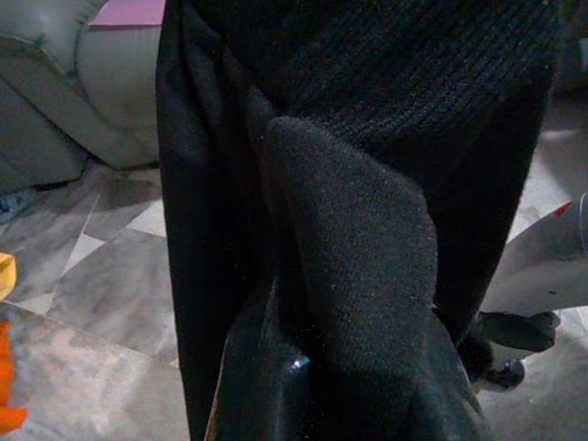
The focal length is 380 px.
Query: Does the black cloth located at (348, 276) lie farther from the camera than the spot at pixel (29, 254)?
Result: no
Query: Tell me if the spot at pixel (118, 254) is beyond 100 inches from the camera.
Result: no
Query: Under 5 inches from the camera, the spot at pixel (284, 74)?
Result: yes
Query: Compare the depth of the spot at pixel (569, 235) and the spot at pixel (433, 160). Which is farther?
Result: the spot at pixel (569, 235)
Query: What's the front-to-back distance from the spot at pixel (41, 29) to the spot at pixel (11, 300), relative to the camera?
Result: 9.8 inches
